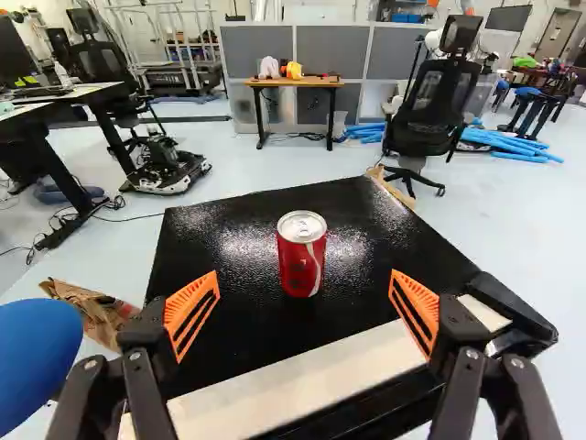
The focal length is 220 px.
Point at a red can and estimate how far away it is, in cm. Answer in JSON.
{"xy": [302, 262], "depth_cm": 23.8}
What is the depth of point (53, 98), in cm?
121.5
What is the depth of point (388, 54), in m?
2.454
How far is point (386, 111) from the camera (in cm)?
175.0
